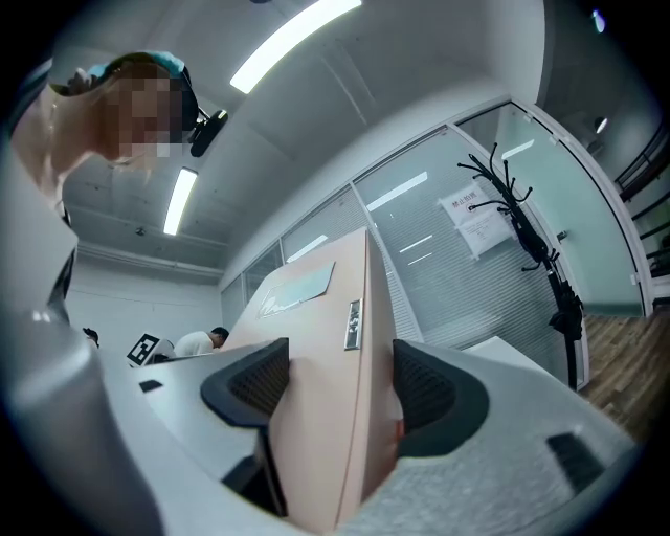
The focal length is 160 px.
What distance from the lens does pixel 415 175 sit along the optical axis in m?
1.08

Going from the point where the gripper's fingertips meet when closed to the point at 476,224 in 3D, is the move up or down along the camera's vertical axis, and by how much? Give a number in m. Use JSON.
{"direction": "up", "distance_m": 0.294}

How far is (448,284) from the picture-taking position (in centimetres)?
86.5

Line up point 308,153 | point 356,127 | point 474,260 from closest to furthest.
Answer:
point 474,260 < point 356,127 < point 308,153

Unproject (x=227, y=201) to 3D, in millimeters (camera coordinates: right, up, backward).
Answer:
(-1909, 1059, -2304)

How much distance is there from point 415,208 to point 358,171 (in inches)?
26.51

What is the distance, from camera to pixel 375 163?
1.26 meters

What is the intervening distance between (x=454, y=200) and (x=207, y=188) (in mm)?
3182

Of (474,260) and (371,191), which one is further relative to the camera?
(371,191)

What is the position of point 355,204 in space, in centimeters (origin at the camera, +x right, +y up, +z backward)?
(15.9, 51.8, -135.4)

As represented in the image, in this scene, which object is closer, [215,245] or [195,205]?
[195,205]

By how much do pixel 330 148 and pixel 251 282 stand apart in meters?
2.06

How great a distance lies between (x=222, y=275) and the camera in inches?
107.69

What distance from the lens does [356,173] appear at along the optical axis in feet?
4.50

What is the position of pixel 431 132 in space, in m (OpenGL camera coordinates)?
(0.821, 1.135, -1.011)

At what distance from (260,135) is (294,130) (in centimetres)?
46.6

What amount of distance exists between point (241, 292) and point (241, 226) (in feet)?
3.94

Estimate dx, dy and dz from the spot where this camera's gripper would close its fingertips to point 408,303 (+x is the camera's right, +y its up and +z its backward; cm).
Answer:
(47.3, -21.4, -85.6)

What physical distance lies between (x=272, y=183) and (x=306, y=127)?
3.180 feet

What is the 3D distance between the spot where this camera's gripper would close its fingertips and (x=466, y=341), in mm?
1099

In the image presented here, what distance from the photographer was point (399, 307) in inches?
39.91

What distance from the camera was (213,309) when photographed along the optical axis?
2500 mm

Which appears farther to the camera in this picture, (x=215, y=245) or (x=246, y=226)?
(x=215, y=245)

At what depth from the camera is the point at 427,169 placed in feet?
3.37

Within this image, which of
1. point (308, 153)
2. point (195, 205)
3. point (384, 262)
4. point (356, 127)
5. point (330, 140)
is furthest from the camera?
point (195, 205)

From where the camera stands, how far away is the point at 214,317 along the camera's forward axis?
243.9 cm

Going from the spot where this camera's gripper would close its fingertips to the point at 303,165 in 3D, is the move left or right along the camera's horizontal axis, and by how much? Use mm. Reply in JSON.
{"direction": "left", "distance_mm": 448}
